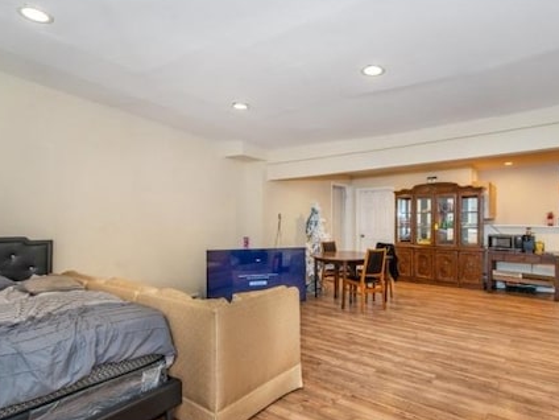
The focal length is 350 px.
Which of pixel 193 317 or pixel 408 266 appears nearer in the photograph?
pixel 193 317

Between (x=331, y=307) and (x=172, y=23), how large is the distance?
13.8ft

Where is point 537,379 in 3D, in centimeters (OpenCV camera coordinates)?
(212, 139, 280)

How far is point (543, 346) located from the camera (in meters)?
3.52

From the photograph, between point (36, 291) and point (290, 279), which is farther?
point (290, 279)

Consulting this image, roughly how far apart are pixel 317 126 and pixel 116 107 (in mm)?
2268

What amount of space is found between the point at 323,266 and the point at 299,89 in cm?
378

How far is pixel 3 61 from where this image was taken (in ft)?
9.40

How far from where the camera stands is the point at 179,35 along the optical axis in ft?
7.63

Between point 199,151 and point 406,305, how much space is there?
12.4 feet

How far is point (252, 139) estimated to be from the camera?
5.07 metres

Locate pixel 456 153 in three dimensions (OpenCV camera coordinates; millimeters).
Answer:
(2114, -662, 4163)

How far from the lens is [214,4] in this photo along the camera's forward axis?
1986 millimetres

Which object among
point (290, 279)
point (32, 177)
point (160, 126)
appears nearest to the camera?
point (32, 177)

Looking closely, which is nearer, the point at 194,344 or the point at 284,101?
the point at 194,344

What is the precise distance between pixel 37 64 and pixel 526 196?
8037 millimetres

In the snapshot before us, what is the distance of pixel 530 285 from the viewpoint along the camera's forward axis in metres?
6.07

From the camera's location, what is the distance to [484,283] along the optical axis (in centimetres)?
632

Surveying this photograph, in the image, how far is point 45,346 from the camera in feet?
5.72

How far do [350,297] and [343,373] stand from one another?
289 cm

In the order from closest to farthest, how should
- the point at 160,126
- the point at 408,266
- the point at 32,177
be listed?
the point at 32,177 < the point at 160,126 < the point at 408,266

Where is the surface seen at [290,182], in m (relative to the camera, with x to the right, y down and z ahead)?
(0.21, -0.48, 6.42)

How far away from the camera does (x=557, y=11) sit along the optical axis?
6.43 ft
